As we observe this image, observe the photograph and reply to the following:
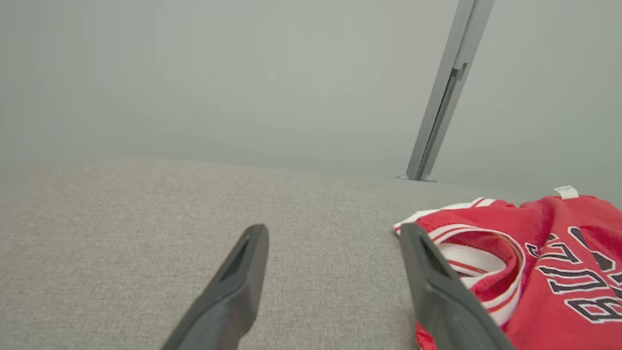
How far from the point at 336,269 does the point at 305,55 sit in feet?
1.53

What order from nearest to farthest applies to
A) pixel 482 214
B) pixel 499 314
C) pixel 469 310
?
pixel 469 310
pixel 499 314
pixel 482 214

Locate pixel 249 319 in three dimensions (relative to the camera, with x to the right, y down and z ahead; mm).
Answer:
(-15, 36, 82)

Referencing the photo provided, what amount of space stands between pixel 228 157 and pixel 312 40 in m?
0.29

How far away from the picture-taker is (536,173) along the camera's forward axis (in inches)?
30.75

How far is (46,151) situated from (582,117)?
1.15m

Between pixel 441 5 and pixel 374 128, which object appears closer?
pixel 441 5

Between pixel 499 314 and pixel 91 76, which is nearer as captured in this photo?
pixel 499 314

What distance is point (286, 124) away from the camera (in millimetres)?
688

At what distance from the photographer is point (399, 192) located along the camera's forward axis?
0.41 meters

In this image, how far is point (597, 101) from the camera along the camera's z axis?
0.69 m

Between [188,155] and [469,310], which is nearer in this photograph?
[469,310]

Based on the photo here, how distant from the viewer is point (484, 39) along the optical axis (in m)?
0.64

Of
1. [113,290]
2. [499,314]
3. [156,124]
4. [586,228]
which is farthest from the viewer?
[156,124]

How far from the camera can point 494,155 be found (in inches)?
29.81

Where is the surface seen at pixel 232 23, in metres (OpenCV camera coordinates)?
(-0.135, -0.260, 0.597)

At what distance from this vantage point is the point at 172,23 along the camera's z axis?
593 millimetres

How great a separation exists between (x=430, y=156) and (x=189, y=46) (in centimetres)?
53.9

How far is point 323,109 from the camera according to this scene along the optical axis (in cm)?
67.6

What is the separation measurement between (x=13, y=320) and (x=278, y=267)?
0.547ft

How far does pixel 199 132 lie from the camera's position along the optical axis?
2.252ft

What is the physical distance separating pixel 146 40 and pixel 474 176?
0.74 meters

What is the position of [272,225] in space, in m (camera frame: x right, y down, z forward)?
(-0.035, 0.048, 0.317)
